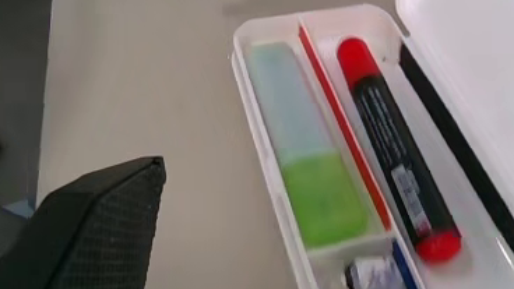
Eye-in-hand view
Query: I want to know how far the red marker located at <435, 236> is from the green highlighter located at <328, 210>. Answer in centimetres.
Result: Looks like 4 centimetres.
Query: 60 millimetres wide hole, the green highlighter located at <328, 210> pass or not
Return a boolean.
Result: true
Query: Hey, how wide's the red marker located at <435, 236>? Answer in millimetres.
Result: Something like 16 millimetres.
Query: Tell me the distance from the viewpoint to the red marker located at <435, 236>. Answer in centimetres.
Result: 21 centimetres from the camera.
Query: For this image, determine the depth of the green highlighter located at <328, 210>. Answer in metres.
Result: Around 0.22 metres.
